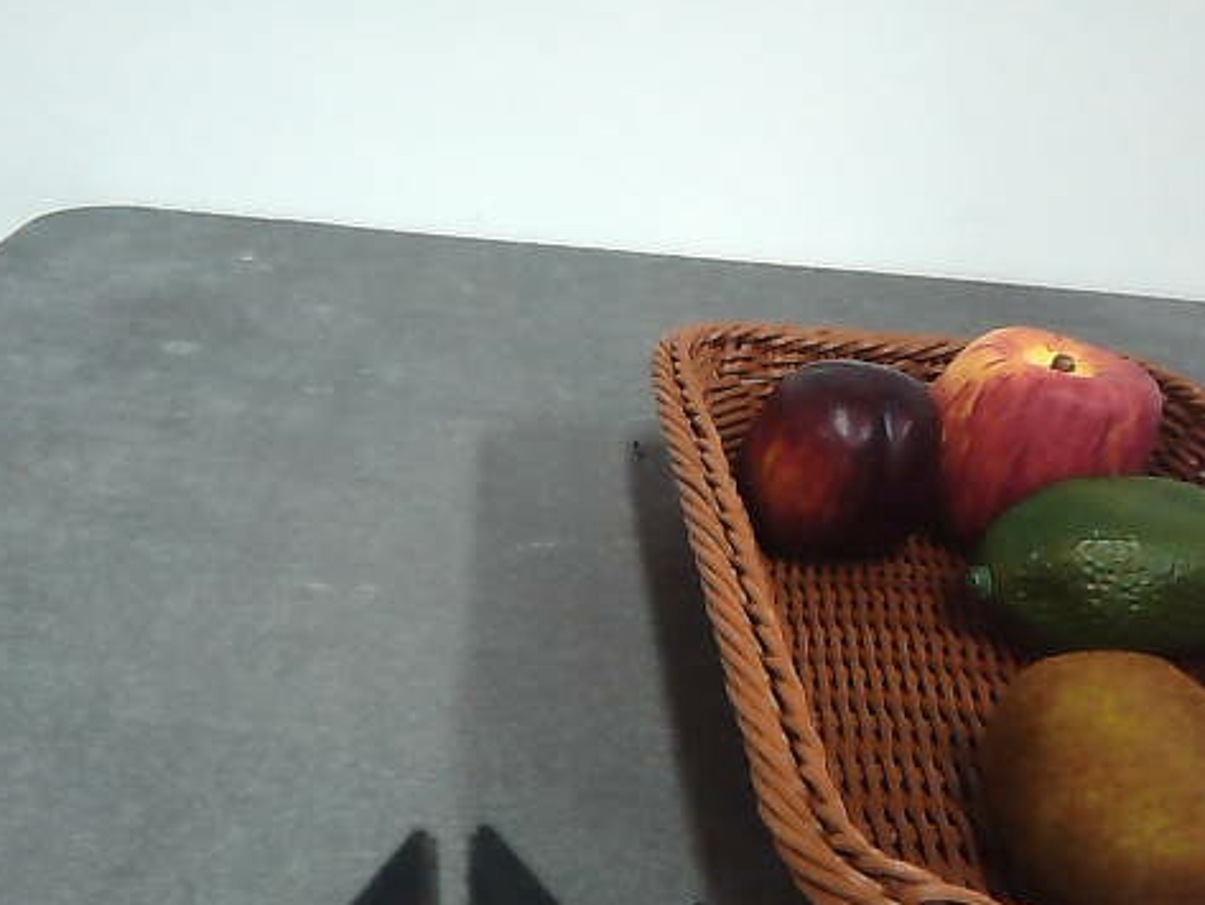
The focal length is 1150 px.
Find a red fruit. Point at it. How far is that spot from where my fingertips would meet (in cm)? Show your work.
Where the fingertips would meet: pixel (464, 863), depth: about 12.3 cm
Red fruit: pixel (1043, 406), depth: about 35.3 cm
Ahead = object depth - fingertip depth = 35.3 - 12.3 = 23.0 cm
Right of the fingertips: about 17.7 cm
Down from the fingertips: about -8.4 cm
Straight-line distance = sqrt(ahead^2 + right^2 + down^2) = sqrt(23.0^2 + 17.7^2 + (-8.4)^2) = 30.2 cm
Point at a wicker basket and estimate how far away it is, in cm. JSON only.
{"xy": [869, 674], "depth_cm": 33.0}
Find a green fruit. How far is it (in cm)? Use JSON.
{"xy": [1134, 564], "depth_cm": 31.4}
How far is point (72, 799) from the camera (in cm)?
27.8
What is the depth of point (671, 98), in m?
0.653
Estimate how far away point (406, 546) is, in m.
0.390
